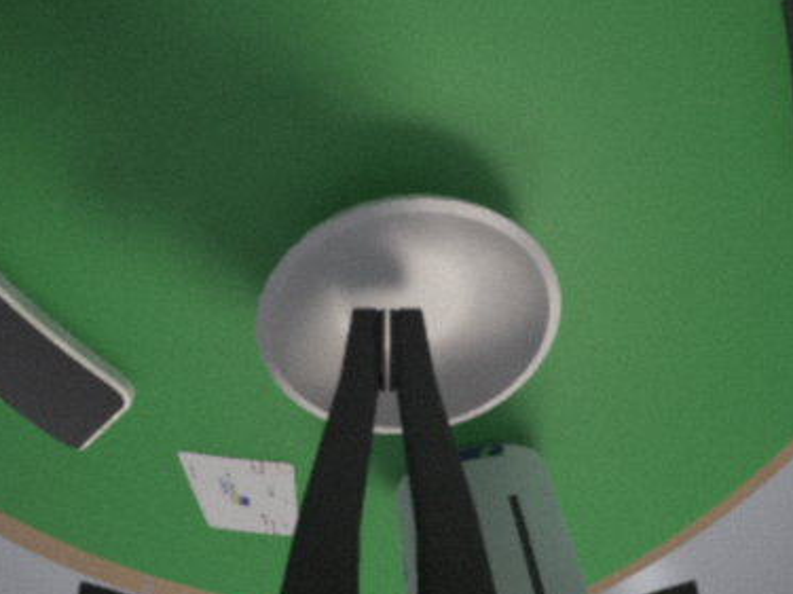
Is the card left or right of the robot hand?
left
The point at column 212, row 47, left or right of the fingertips, and how much?
4.2 centimetres left
Before grasping the point at column 772, row 358, should you move the gripper right? (Y/N)
Y
